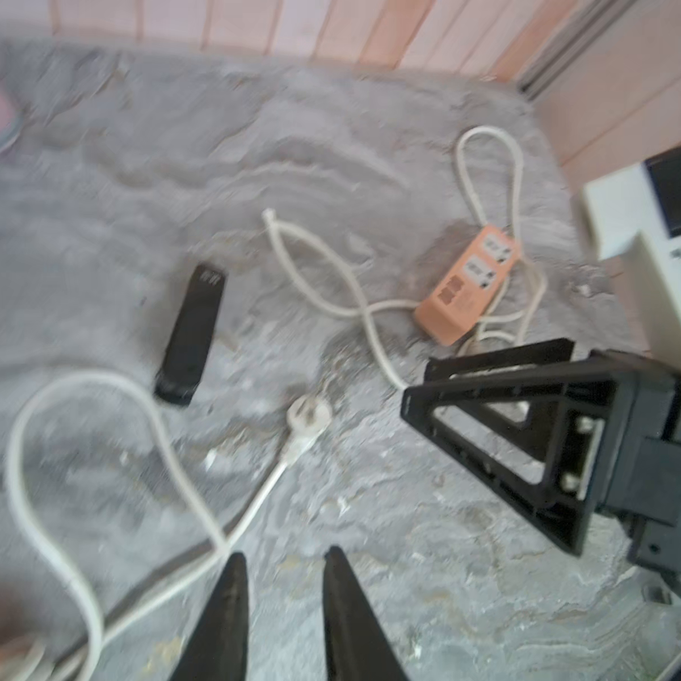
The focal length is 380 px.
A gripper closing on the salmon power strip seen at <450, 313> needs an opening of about 2 in.
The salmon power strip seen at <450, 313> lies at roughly 14 in from the camera.
